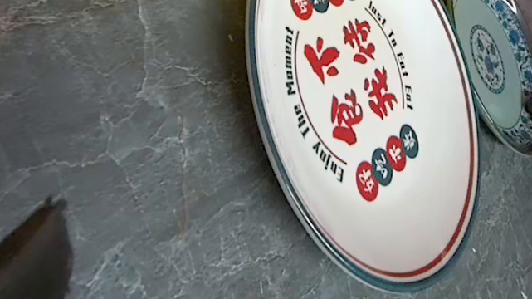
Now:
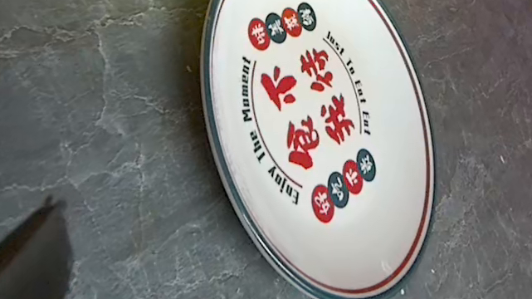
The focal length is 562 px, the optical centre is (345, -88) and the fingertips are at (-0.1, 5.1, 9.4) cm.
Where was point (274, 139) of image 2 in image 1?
[318, 113]
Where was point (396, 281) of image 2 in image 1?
[442, 265]
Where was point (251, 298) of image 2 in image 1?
[296, 280]
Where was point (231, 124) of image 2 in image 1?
[275, 98]
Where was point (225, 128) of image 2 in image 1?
[270, 101]
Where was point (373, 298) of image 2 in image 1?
[420, 282]
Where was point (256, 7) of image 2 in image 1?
out of view
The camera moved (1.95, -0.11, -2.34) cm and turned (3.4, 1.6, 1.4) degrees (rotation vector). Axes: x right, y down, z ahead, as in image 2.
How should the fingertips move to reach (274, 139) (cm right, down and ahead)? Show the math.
Same point in image 1: (318, 113)
Lens distortion: small
With the camera's turn undone = (318, 113) rotated by (-3.4, -1.6, -1.4) degrees = (307, 153)
Disparity in x = 307 - 274 = 33 px
Pixels from centre = 307 - 345 = -38 px
Depth = (focal length * move right - pixels from centre * move ahead) / disparity = (562 * 1.95 - (-38) * (-2.34)) / 33 = (1095.9 - 88.92) / 33 = 1006.98 / 33 = 30.5 cm
Right of the camera ≈ -3.9 cm
Down from the camera ≈ 11.6 cm
From the fingertips = (right, down, depth) - fingertips = (-3.9, 11.6, 30.5) - (-0.1, 5.1, 9.4) = (-3.8, 6.5, 21.1) cm
If I closed now, would that point be between the fingertips? no
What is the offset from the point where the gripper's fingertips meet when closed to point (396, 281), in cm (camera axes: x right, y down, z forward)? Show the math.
Same point in image 1: (442, 265)
Lens distortion: small
With the camera's turn undone = (442, 265) rotated by (-3.4, -1.6, -1.4) degrees = (439, 309)
Disparity in x = 439 - 396 = 43 px
Pixels from centre = 439 - 345 = 94 px
Depth = (focal length * move right - pixels from centre * move ahead) / disparity = (562 * 1.95 - 94 * (-2.34)) / 43 = (1095.9 - (-219.96)) / 43 = 1315.86 / 43 = 30.6 cm
Right of the camera ≈ 2.8 cm
Down from the camera ≈ 18.8 cm
From the fingertips = (right, down, depth) - fingertips = (2.8, 18.8, 30.6) - (-0.1, 5.1, 9.4) = (2.9, 13.7, 21.2) cm
If I closed now, would that point be between the fingertips? no
